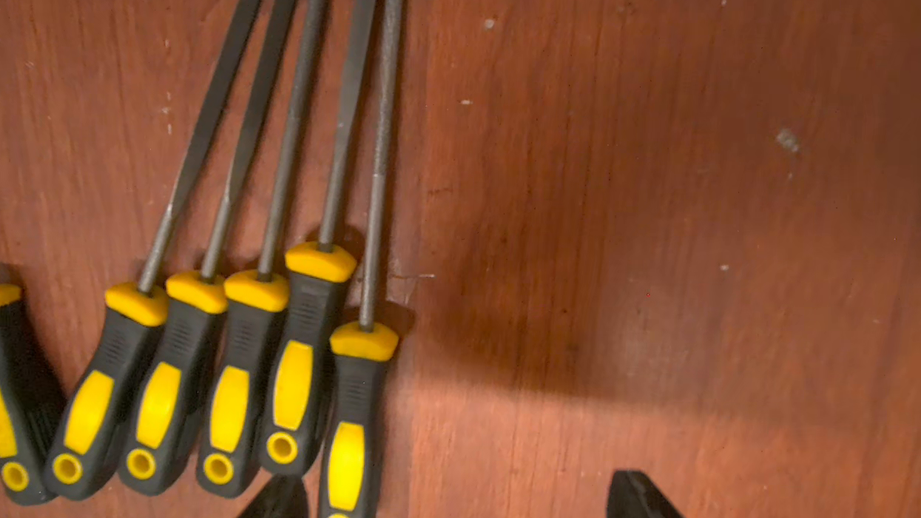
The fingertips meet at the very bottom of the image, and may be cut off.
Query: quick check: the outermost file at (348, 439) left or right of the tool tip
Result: Left.
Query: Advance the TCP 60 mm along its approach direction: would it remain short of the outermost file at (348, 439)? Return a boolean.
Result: False
